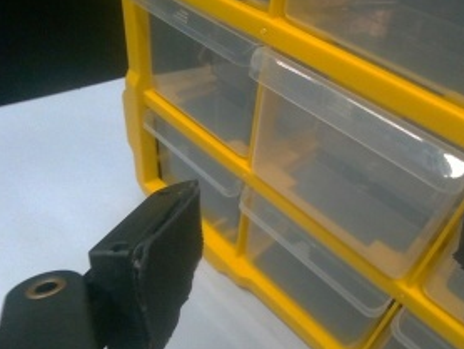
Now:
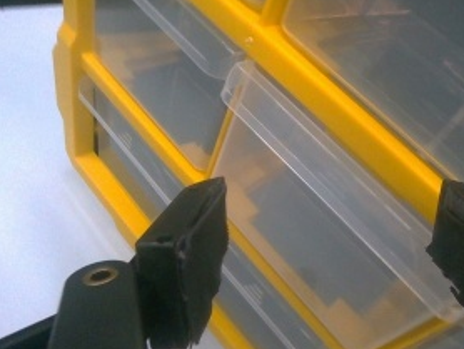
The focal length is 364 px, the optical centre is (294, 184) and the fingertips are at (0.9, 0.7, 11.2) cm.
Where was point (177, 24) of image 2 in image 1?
[211, 38]
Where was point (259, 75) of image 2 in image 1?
[275, 54]
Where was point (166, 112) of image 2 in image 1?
[212, 118]
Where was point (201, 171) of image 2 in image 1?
[244, 157]
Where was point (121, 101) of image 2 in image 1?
[176, 118]
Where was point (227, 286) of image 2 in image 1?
[275, 249]
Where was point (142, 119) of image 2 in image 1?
[194, 129]
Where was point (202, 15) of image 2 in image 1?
[228, 26]
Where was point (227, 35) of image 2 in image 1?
[247, 33]
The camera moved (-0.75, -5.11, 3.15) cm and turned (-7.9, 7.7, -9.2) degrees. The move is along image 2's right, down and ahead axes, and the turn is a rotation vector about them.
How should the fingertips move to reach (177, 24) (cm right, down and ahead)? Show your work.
In image 1: (211, 38)
Lens distortion: small
Corrected for the turn = (211, 38) rotated by (7.9, -7.7, 9.2) degrees = (182, -48)
Parallax in y = -48 - 24 = -72 px
Pixels from centre = -48 - 184 = -232 px
Depth = (focal length × move down - pixels from centre × move ahead) / parallax = (364 × (-5.11) - (-232) × 3.15) / (-72) = (-1860.04 - (-730.8)) / (-72) = -1129.24 / (-72) = 15.7 cm
Right of the camera = (x - centre x) × depth / focal length = (177 - 294) × 15.7 / 364 = -5.0 cm
Down from the camera = (y - centre y) × depth / focal length = (24 - 184) × 15.7 / 364 = -6.9 cm
From the fingertips = (right, down, depth) - fingertips = (-5.0, -6.9, 15.7) - (0.9, 0.7, 11.2) = (-5.9, -7.6, 4.5) cm
Between the fingers? no
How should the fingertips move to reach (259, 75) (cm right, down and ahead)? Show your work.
In image 1: (275, 54)
Lens distortion: small
Corrected for the turn = (275, 54) rotated by (7.9, -7.7, 9.2) degrees = (250, -14)
Parallax in y = -14 - 75 = -89 px
Pixels from centre = -14 - 184 = -198 px
Depth = (focal length × move down - pixels from centre × move ahead) / parallax = (364 × (-5.11) - (-198) × 3.15) / (-89) = (-1860.04 - (-623.7)) / (-89) = -1236.34 / (-89) = 13.9 cm
Right of the camera = (x - centre x) × depth / focal length = (259 - 294) × 13.9 / 364 = -1.3 cm
Down from the camera = (y - centre y) × depth / focal length = (75 - 184) × 13.9 / 364 = -4.2 cm
From the fingertips = (right, down, depth) - fingertips = (-1.3, -4.2, 13.9) - (0.9, 0.7, 11.2) = (-2.2, -4.9, 2.7) cm
Between the fingers? no
